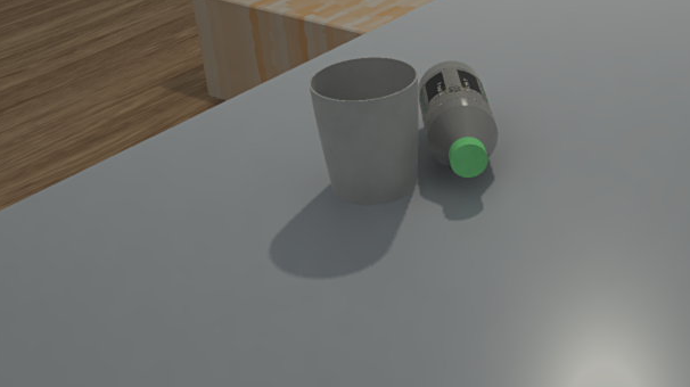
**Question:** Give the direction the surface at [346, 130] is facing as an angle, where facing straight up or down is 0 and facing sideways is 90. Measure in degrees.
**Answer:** about 86 deg

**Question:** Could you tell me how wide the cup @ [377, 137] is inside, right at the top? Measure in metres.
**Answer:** about 0.08 m

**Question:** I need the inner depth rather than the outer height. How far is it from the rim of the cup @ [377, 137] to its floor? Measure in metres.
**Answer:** about 0.09 m

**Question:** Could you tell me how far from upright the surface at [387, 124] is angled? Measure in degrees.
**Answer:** about 4 deg

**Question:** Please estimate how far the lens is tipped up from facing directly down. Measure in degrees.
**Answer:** about 61 deg

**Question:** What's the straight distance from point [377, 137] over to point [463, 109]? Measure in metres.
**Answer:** about 0.09 m

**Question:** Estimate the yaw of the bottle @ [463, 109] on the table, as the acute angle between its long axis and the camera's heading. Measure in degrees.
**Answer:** about 2 deg

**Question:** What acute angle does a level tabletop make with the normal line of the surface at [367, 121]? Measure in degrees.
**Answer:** about 4 deg

